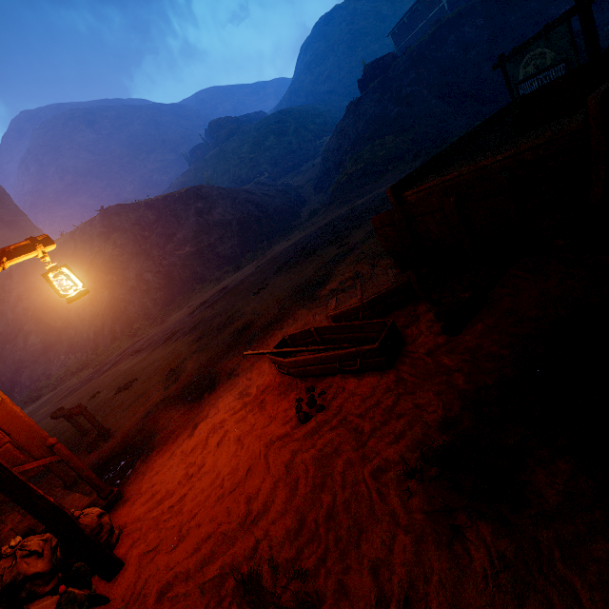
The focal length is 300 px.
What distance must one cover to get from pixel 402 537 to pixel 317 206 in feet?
105

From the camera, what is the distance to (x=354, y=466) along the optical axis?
2479 millimetres

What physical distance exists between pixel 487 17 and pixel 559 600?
34.8 meters

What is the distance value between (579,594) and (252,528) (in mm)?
2095

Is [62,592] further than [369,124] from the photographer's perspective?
No

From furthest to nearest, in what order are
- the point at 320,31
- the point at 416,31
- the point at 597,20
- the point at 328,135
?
the point at 320,31
the point at 328,135
the point at 416,31
the point at 597,20

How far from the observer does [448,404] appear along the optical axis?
250cm

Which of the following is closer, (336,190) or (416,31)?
(336,190)

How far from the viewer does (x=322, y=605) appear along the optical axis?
178cm

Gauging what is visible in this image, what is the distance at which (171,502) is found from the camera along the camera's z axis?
3344mm

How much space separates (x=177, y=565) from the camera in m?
2.56

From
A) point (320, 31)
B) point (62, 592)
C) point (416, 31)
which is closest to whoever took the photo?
point (62, 592)

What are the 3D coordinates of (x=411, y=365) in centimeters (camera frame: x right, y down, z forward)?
(111, 64, 317)

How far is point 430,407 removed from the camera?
101 inches

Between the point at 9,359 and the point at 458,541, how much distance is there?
4214 cm

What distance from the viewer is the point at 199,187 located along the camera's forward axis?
1328 inches

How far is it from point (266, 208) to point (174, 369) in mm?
28088

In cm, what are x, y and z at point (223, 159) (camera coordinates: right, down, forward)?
(-1652, -2947, 6184)

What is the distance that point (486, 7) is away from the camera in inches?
936

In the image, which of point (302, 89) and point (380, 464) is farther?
point (302, 89)

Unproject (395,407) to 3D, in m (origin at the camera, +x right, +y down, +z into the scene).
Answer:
(0.83, 0.94, 2.78)

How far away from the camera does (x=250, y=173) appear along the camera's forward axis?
193 ft

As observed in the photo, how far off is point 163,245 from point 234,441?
3004 cm
